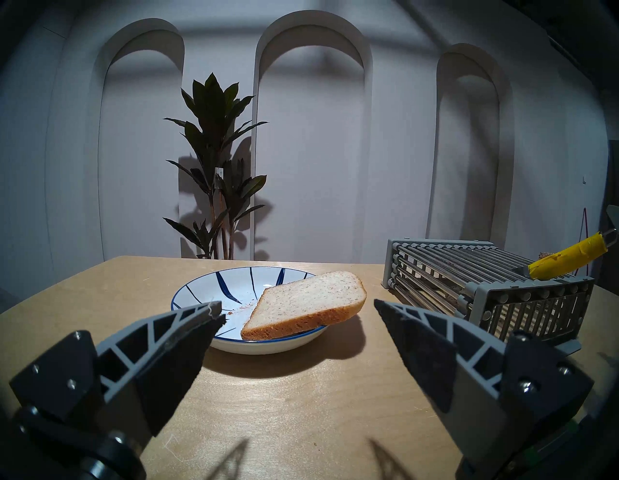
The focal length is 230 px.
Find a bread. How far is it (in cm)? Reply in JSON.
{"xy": [325, 299], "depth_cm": 25.2}
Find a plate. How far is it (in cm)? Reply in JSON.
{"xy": [239, 287], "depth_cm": 35.4}
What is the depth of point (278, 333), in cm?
22.4
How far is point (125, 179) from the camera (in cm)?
164.7
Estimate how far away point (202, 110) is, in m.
1.166
